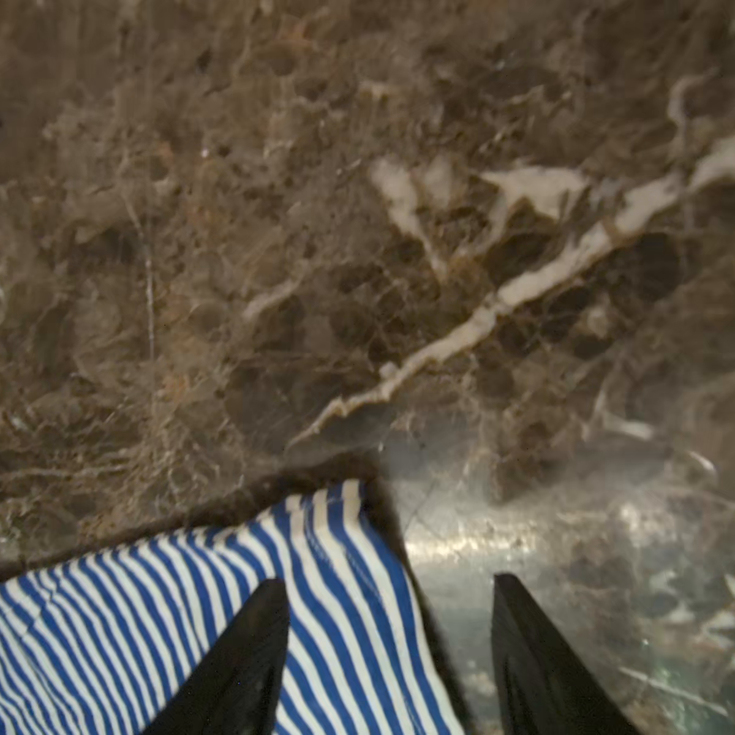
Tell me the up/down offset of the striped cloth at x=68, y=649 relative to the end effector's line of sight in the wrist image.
down: 9.0 cm

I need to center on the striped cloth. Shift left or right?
left

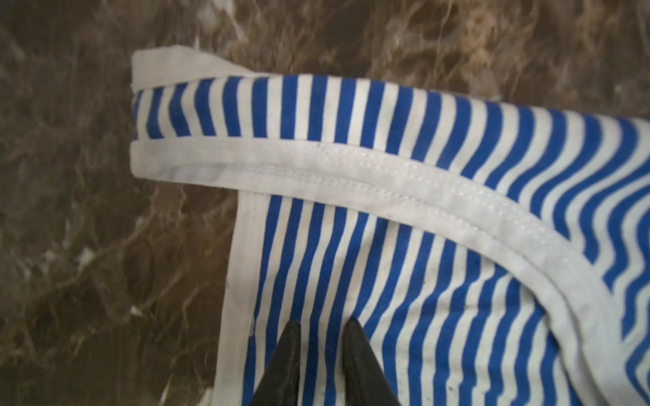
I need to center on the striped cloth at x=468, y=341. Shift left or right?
right

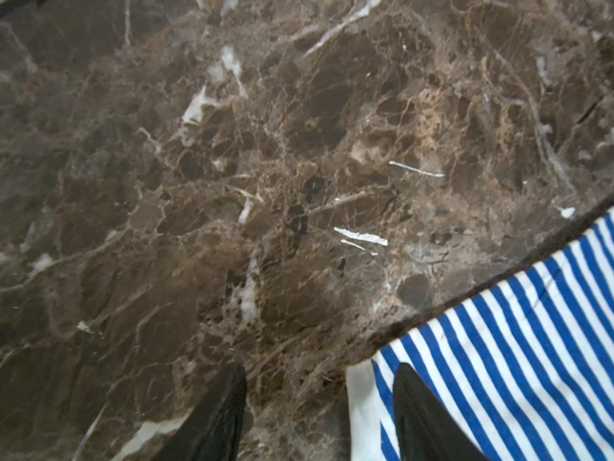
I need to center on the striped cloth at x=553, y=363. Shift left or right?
right

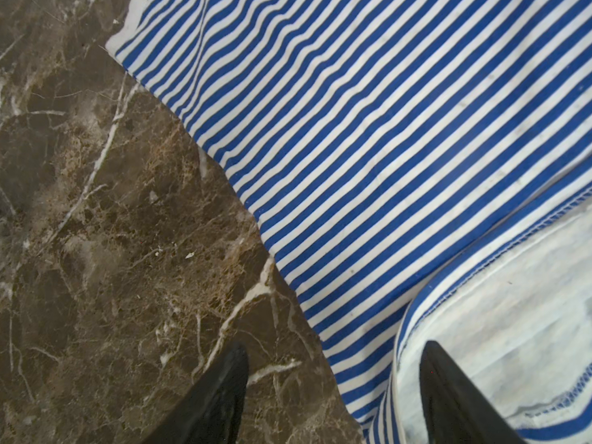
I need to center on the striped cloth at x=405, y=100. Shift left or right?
right

